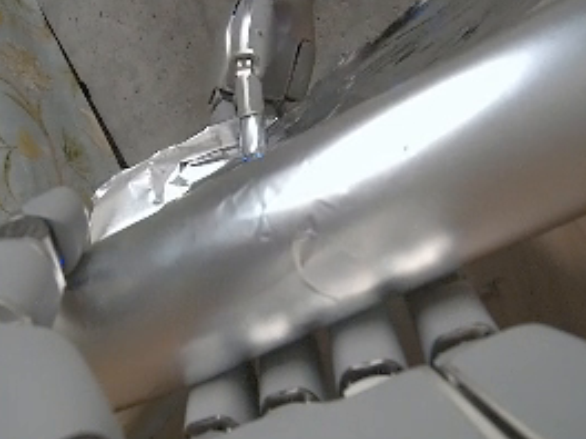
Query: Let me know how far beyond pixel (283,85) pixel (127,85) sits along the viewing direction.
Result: 0.442 m
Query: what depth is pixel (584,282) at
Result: 0.285 m
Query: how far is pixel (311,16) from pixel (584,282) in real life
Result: 0.290 m
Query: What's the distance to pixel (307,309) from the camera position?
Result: 0.099 m
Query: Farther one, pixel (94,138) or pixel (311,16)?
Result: pixel (94,138)
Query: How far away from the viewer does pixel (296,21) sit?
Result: 0.442 m
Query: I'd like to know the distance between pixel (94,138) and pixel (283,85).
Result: 0.478 m
